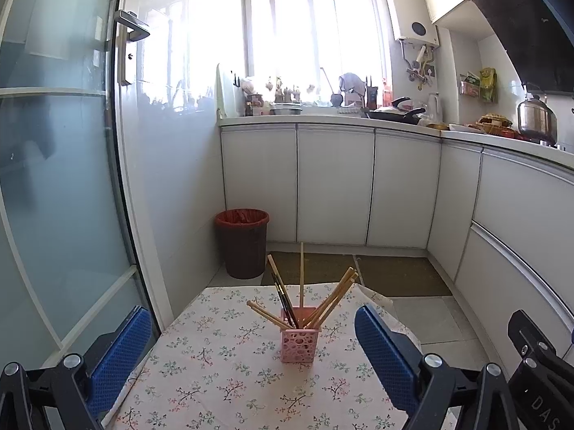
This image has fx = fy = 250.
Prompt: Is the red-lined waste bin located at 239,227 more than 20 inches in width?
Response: No.

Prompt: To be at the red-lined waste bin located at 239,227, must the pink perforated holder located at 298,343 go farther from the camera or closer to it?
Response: Farther.

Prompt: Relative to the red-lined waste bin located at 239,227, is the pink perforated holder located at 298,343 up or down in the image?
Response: Down.

